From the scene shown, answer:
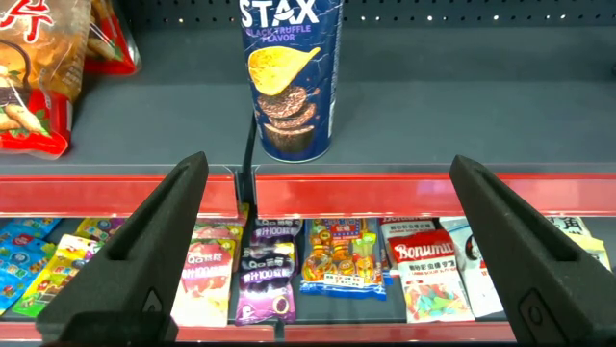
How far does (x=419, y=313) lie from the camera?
58.9cm

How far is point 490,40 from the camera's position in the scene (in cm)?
44.0

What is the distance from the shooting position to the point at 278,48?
0.21 meters

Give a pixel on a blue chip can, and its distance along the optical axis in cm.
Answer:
[288,78], 22.1 cm

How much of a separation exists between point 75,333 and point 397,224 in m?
0.66

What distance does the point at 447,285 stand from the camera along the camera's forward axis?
60.4 cm

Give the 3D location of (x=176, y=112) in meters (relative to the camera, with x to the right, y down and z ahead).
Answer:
(-0.140, -0.072, 0.340)

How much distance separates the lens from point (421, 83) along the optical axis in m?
0.37

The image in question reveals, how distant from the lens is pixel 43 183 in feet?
0.94

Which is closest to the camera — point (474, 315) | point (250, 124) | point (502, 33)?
point (250, 124)

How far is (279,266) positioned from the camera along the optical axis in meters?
0.63

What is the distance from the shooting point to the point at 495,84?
14.37 inches

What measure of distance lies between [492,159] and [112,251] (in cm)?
29.3

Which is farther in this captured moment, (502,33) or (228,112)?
(502,33)

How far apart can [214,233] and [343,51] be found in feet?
1.45

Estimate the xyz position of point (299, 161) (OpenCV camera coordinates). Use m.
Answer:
(-0.006, -0.015, 0.273)

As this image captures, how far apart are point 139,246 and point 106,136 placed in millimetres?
293

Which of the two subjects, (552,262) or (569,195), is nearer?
(552,262)
